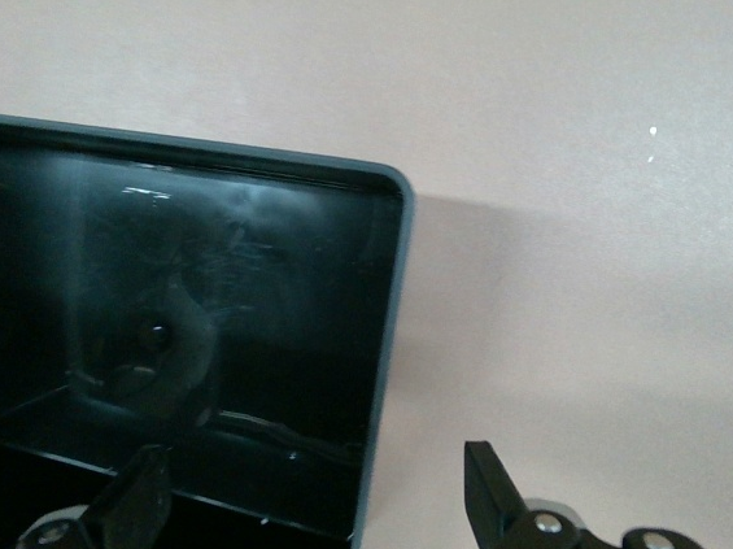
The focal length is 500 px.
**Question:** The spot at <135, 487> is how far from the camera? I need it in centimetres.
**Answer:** 12.4

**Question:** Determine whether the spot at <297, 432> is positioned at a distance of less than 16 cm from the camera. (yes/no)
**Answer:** no

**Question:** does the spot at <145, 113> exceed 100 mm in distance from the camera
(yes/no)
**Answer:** yes

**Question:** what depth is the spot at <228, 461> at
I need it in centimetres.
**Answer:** 32.9

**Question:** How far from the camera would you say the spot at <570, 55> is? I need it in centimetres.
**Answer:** 25.6

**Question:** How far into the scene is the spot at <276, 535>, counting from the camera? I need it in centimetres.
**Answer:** 31.8

